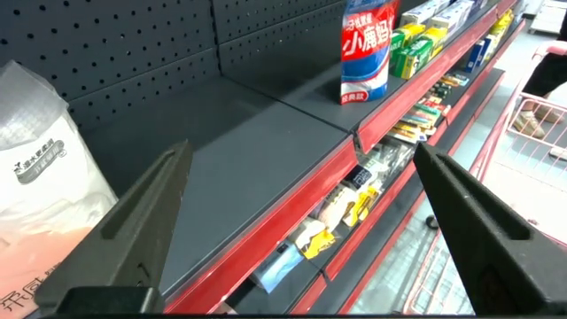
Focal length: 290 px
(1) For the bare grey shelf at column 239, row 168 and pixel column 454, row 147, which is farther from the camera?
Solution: My answer is pixel column 454, row 147.
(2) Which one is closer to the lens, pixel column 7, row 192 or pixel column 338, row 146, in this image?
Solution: Going with pixel column 7, row 192.
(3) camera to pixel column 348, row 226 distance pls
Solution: That's 32.1 inches.
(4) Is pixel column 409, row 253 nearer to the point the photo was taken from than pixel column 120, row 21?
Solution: No.
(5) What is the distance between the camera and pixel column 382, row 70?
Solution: Approximately 18.5 inches.
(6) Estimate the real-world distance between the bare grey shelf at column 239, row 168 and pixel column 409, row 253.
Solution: 47.5 inches or so.
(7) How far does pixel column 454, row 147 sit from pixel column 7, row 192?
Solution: Somewhere around 69.8 inches.
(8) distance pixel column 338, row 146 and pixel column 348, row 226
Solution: Just about 18.6 inches.
